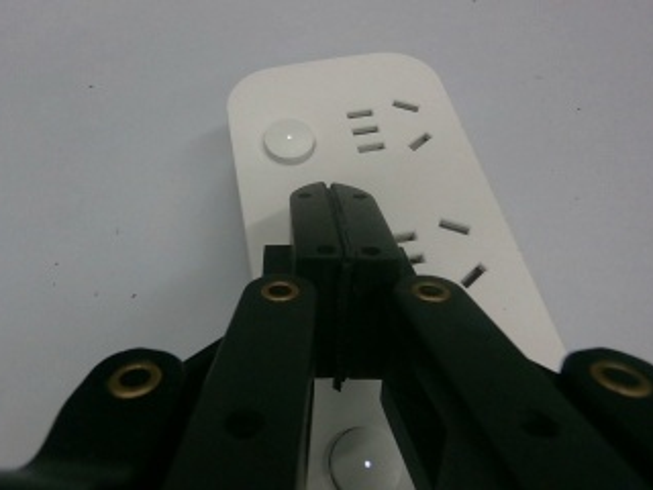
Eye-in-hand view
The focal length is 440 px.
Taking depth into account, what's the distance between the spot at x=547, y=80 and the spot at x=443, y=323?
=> Approx. 16.0cm
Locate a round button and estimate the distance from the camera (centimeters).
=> x=288, y=139, 12.4cm
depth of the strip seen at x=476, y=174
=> Approx. 12.4cm
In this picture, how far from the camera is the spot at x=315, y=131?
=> Approx. 12.9cm
